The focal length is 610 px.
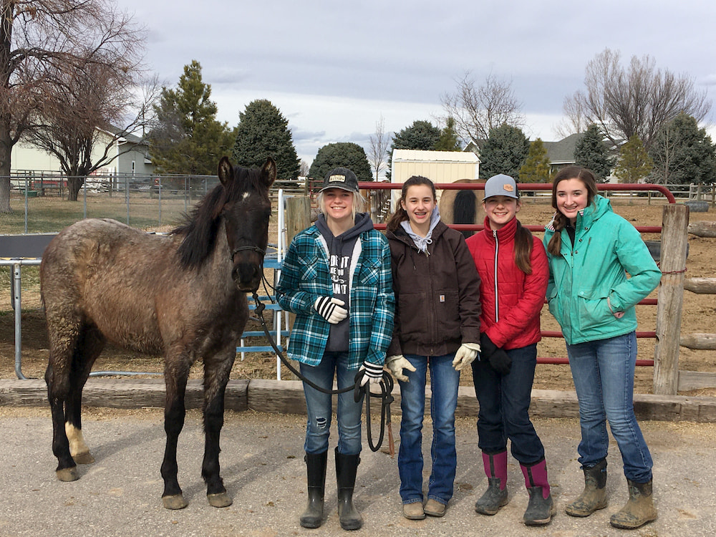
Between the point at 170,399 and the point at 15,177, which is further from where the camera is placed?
the point at 15,177

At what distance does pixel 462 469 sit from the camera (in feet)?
12.1

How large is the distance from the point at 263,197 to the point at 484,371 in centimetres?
144

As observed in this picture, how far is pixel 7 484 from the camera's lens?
3.42 meters

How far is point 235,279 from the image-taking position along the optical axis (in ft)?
9.78

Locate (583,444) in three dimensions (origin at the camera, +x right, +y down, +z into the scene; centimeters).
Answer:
(118, 92, 317)

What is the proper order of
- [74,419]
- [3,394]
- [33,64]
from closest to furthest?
[74,419], [3,394], [33,64]

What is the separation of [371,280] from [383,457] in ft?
5.01

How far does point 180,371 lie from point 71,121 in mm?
18479

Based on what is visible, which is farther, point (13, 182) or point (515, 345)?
point (13, 182)

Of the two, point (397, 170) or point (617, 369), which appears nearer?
point (617, 369)

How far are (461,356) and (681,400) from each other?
2445mm

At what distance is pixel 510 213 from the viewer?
2988 mm

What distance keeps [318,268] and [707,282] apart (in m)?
3.29

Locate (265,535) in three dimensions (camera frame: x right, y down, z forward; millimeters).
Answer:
(-441, 1283, 2920)

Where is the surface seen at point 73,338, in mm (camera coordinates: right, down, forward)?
(-1797, 441, 3842)

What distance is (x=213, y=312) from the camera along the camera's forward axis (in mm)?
3305

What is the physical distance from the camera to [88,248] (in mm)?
3832

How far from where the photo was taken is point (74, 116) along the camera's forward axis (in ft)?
62.4

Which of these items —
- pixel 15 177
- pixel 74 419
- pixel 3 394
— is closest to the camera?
pixel 74 419

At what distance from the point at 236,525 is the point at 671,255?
3.50 metres

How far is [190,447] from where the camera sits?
3.98m

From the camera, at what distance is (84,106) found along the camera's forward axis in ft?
63.3
